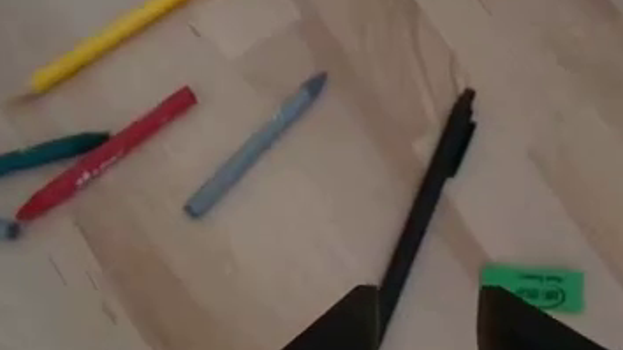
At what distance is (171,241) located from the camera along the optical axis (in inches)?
9.88

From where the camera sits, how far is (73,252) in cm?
24.8

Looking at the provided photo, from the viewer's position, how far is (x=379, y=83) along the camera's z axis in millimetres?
273

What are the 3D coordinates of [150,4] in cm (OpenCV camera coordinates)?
(-7.0, -7.5, 27.0)

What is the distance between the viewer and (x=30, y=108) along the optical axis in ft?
0.858

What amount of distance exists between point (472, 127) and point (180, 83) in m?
0.136

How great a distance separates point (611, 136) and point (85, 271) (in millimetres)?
254

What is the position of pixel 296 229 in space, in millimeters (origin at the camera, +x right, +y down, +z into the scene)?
(-6, 24, 255)

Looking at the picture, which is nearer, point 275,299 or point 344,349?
point 344,349

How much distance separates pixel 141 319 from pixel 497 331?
0.619 ft

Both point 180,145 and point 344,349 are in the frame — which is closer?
point 344,349

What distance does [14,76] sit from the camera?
0.868 ft

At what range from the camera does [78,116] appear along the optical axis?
0.858 ft

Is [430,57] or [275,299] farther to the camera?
[430,57]

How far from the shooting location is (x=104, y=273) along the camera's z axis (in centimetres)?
24.7

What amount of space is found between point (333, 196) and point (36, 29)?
0.148 metres

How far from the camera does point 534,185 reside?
10.46 inches

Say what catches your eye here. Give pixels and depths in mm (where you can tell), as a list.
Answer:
- black pen [428, 213]: 255 mm
- green eraser [534, 287]
